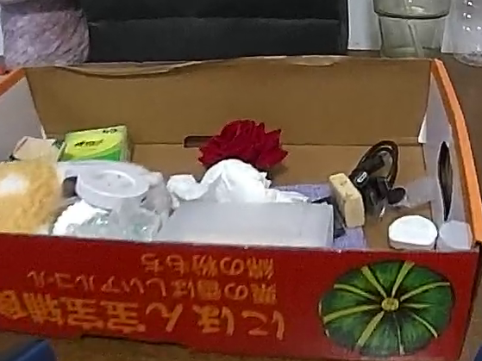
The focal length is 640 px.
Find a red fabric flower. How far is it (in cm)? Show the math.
Pixel: (242, 140)
Edges: (206, 142), (282, 148)
Span in the image = sqrt((282 - 206)^2 + (148 - 142)^2) = 76 px
Real span: about 5.2 cm
Distance from the camera = focal length * real span / span in the image = 640 * 5.2 / 76 = 43.8 cm
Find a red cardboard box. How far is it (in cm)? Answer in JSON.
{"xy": [376, 303], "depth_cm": 27.3}
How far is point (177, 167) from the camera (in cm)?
47.1
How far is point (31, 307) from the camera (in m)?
0.309
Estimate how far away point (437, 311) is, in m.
0.270
